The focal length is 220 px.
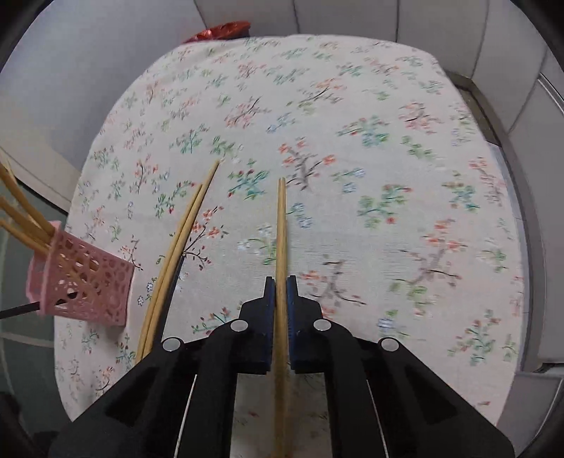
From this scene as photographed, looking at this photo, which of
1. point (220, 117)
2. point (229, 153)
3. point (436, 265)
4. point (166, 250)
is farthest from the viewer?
point (220, 117)

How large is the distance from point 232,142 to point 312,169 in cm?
9.3

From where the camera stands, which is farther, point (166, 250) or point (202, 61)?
point (202, 61)

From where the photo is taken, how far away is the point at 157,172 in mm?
221

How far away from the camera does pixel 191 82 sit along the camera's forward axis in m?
0.29

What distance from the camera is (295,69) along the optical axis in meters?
0.24

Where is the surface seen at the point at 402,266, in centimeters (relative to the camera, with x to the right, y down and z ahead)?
(8.6, 2.6, 13.7)

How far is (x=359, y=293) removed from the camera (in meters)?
0.14

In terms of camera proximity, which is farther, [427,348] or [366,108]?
[366,108]

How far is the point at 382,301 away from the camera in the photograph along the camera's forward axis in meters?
0.13

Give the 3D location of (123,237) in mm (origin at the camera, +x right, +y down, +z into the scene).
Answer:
(-180, 9, 200)

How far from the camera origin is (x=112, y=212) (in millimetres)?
219

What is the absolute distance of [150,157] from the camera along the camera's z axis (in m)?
0.23

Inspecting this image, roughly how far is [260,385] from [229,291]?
0.08 metres

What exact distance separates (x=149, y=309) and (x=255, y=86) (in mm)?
288

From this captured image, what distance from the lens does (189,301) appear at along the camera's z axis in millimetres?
160

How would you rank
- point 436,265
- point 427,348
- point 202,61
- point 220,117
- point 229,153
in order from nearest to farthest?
point 427,348 < point 436,265 < point 229,153 < point 220,117 < point 202,61

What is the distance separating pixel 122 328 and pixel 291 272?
18.4 cm

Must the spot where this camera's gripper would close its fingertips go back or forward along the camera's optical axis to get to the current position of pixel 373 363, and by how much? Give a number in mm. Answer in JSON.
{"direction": "back", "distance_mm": 65}

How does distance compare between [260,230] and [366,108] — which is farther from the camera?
[366,108]

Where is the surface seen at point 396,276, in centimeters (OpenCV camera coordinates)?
(8.0, 3.2, 13.6)

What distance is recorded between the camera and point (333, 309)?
5.43 inches

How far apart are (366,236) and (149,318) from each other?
19.5 centimetres

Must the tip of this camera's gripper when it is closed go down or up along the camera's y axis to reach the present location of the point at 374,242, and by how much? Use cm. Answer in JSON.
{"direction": "up", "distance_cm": 2.8}

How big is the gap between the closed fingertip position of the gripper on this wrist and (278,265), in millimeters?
20

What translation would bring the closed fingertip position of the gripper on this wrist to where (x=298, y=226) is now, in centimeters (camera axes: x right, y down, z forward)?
(1.1, -4.0, 3.6)

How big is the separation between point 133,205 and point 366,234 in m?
0.25
